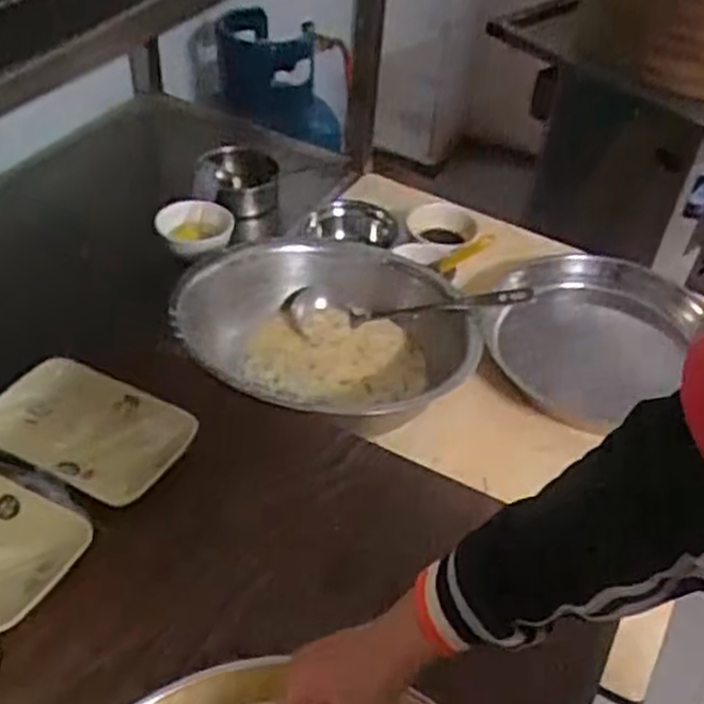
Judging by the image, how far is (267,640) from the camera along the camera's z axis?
0.675 m

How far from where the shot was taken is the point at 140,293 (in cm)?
134.3

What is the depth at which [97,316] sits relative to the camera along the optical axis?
135.0cm

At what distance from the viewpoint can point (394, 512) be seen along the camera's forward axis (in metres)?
0.745

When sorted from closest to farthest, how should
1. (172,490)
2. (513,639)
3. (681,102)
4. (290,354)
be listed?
(513,639)
(172,490)
(290,354)
(681,102)

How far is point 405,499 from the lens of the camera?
0.755 m

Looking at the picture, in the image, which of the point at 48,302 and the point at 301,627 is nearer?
the point at 301,627

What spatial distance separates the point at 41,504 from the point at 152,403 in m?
0.134

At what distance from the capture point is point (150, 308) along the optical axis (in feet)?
4.513

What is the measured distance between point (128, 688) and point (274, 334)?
0.519 meters

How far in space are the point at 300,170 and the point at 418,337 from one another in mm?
453

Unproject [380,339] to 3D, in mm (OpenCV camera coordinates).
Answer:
(38, -16, 1081)

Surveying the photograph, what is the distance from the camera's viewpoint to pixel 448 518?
0.746 m

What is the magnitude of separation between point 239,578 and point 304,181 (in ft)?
2.724

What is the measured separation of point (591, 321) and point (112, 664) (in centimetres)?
79.6

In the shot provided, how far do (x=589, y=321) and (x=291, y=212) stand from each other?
515mm

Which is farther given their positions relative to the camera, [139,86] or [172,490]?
[139,86]

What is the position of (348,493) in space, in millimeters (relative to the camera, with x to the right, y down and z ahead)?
(-3, 134, 753)

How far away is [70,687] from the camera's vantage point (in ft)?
2.031

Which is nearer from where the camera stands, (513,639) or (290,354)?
(513,639)

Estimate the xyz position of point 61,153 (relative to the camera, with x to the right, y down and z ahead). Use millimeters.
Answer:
(-401, -273, 1154)

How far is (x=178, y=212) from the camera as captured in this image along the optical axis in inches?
47.94

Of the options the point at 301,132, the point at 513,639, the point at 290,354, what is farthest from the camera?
the point at 301,132
